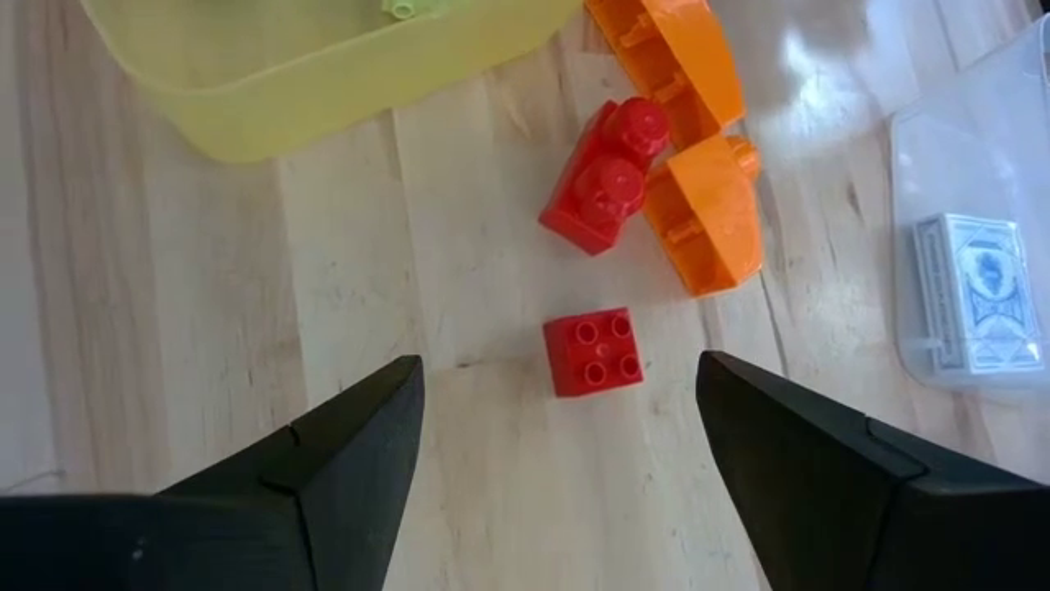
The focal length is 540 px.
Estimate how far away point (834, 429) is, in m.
0.071
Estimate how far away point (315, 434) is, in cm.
7.2
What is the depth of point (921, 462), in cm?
6.2
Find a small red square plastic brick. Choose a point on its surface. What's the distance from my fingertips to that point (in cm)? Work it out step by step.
Where the fingertips would meet: pixel (574, 383), depth ≈ 10.9 cm
Small red square plastic brick: pixel (593, 352), depth ≈ 21.3 cm
Ahead = object depth - fingertip depth = 21.3 - 10.9 = 10.4 cm
Right of the fingertips ≈ 1.8 cm
Down from the fingertips ≈ 0.5 cm
Straight-line distance = sqrt(ahead^2 + right^2 + down^2) = sqrt(10.4^2 + 1.8^2 + 0.5^2) = 10.6 cm
